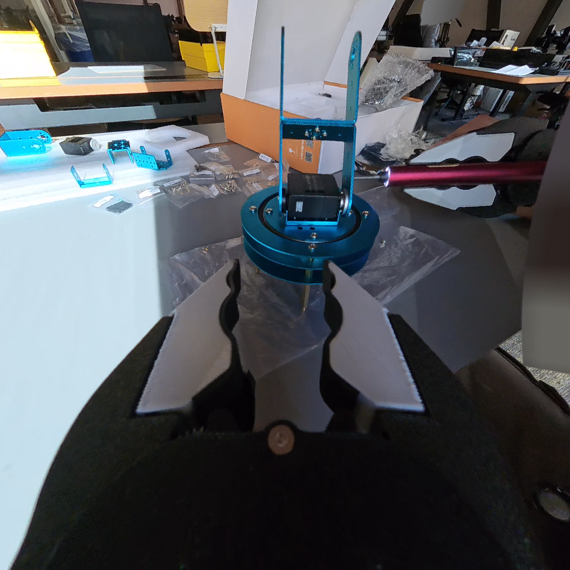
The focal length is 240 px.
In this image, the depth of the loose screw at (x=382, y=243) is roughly 30 cm.
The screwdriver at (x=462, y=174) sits 24 cm from the camera.
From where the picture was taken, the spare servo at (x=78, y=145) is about 44 cm away.
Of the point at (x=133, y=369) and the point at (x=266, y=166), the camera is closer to the point at (x=133, y=369).
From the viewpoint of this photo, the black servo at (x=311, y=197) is 18 cm away.
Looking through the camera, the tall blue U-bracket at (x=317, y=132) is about 18 cm away.
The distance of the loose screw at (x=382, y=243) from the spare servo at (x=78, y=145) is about 56 cm.
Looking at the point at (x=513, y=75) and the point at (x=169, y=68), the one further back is the point at (x=513, y=75).
